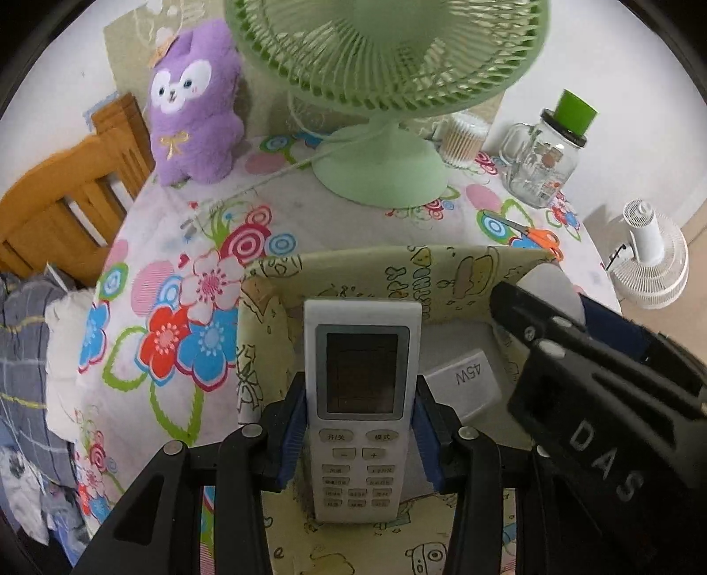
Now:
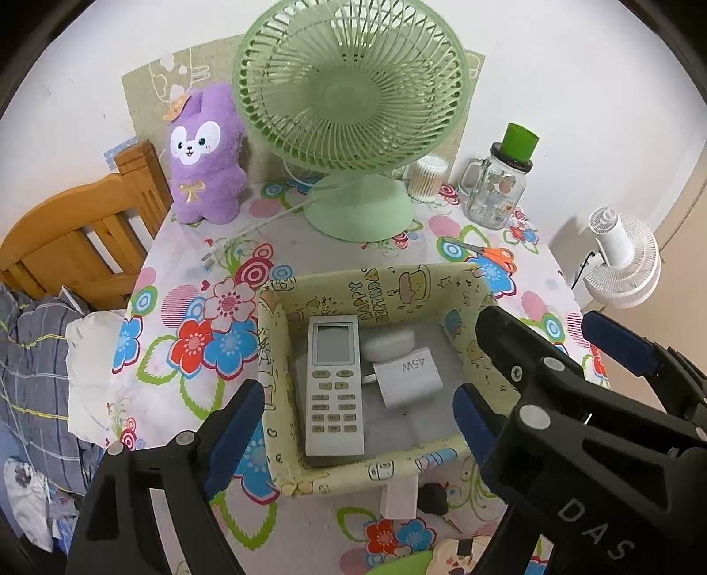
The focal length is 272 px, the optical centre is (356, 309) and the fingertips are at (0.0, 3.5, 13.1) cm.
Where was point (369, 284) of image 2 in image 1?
[416, 270]
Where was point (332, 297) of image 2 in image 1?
[356, 286]
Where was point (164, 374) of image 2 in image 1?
[132, 377]
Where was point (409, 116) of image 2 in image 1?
[475, 43]
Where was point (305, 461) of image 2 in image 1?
[315, 524]
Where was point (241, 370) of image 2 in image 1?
[224, 379]
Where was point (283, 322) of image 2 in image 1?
[281, 323]
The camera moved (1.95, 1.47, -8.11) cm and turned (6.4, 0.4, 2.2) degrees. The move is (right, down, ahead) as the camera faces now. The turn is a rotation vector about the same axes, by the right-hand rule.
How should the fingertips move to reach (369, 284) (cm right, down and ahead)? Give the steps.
Match in image 1: (416, 270)
Lens distortion: small
Corrected for the turn = (416, 270) rotated by (-6.4, -0.4, -2.2) degrees = (412, 298)
Parallax in x = 412 - 369 = 43 px
Pixels from centre = 412 - 356 = 56 px
Depth = (focal length × move right - pixels from centre × move ahead) / parallax = (272 × 1.95 - 56 × (-8.11)) / 43 = (530.4 - (-454.16)) / 43 = 984.56 / 43 = 22.9 cm
Right of the camera = (x - centre x) × depth / focal length = (369 - 356) × 22.9 / 272 = 1.1 cm
Down from the camera = (y - centre y) × depth / focal length = (284 - 309) × 22.9 / 272 = -2.1 cm
From the fingertips = (right, down, depth) - fingertips = (1.1, -2.1, 22.9) - (0.0, 3.5, 13.1) = (1.1, -5.6, 9.8) cm
Between the fingers? no
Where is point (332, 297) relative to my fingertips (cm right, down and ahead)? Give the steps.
Match in image 1: (356, 286)
Lens distortion: small
Corrected for the turn = (356, 286) rotated by (-6.4, -0.4, -2.2) degrees = (354, 316)
Parallax in x = 354 - 332 = 22 px
Pixels from centre = 354 - 356 = -2 px
Depth = (focal length × move right - pixels from centre × move ahead) / parallax = (272 × 1.95 - (-2) × (-8.11)) / 22 = (530.4 - 16.22) / 22 = 514.18 / 22 = 23.4 cm
Right of the camera = (x - centre x) × depth / focal length = (332 - 356) × 23.4 / 272 = -2.1 cm
Down from the camera = (y - centre y) × depth / focal length = (297 - 309) × 23.4 / 272 = -1.0 cm
From the fingertips = (right, down, depth) - fingertips = (-2.1, -1.0, 23.4) - (0.0, 3.5, 13.1) = (-2.1, -4.5, 10.3) cm
Between the fingers? no
